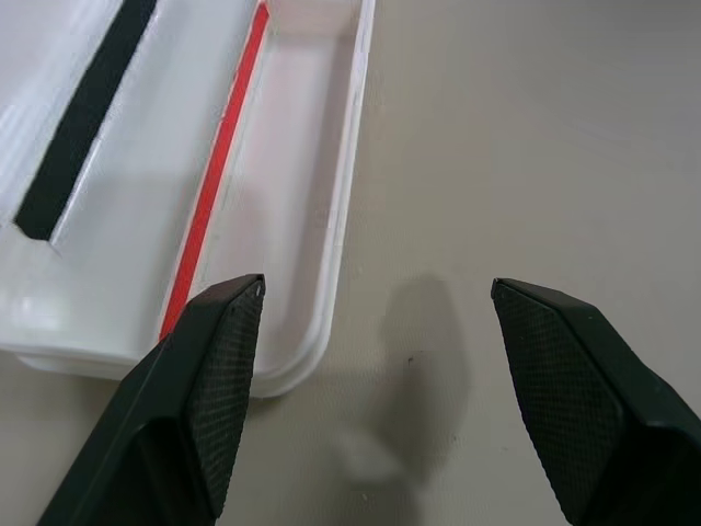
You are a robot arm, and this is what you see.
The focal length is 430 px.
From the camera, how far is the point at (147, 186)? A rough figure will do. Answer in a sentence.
Along the camera's viewing axis, the point at (147, 186) is 0.13 m out.
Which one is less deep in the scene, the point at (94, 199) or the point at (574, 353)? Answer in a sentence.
Of the two, the point at (94, 199) and the point at (574, 353), the one nearest the camera is the point at (574, 353).
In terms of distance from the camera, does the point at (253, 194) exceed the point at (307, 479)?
Yep
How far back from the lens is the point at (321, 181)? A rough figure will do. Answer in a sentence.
The point at (321, 181) has a depth from the camera of 0.14 m.
